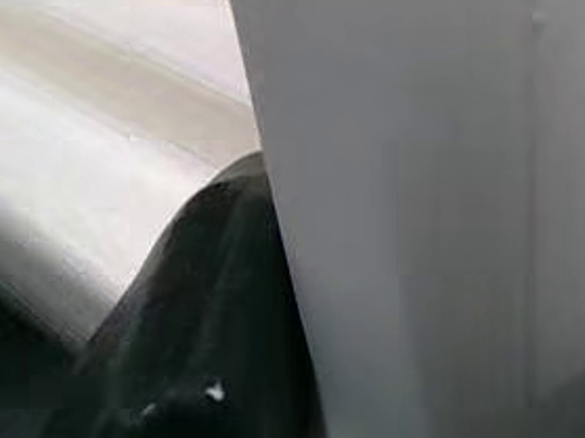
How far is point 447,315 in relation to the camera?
0.062m

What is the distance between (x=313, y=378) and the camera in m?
0.075

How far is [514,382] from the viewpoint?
64mm

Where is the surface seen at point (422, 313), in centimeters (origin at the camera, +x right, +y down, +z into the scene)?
(1.0, 0.7, 6.2)

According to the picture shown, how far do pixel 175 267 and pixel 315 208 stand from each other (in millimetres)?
13

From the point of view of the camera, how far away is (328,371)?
0.238 ft

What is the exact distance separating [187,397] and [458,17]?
0.031m

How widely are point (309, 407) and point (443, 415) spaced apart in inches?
0.51

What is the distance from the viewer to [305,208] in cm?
6.3

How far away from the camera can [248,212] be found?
0.071m

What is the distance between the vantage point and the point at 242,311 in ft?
0.211

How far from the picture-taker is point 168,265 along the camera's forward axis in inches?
2.72

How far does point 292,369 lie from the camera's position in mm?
72

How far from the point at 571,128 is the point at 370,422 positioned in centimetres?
3.2

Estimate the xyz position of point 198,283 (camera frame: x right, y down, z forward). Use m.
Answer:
(-0.007, 0.005, 0.066)

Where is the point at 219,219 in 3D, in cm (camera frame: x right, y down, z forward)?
(-0.6, 0.0, 7.1)
